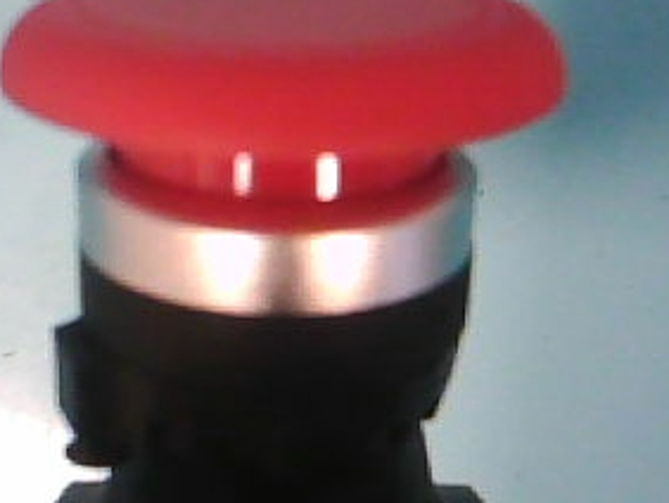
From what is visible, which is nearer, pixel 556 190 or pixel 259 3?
pixel 259 3

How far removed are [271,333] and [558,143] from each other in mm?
132

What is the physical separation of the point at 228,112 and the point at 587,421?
15.2 centimetres

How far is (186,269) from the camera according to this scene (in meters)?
0.077

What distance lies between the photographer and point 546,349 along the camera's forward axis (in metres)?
0.207

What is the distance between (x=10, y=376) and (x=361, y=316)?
0.456ft

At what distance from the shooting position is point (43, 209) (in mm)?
200

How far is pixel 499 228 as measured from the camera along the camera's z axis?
7.99 inches

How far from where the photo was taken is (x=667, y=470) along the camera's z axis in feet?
0.691

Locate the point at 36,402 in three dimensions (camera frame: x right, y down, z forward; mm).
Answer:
(-53, 27, 205)

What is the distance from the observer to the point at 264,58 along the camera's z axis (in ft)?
0.236

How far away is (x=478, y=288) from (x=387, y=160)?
0.127 metres

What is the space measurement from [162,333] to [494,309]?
132mm

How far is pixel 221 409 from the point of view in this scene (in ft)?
0.268

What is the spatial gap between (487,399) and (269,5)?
0.137 meters

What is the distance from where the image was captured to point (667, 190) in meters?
0.203

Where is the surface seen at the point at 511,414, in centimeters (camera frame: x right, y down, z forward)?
(3.1, 2.9, 20.8)

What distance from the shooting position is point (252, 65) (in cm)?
7.1

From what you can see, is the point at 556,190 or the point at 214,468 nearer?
the point at 214,468

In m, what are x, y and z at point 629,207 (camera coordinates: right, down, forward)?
(0.050, -0.007, 0.203)

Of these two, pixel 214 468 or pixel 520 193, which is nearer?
pixel 214 468
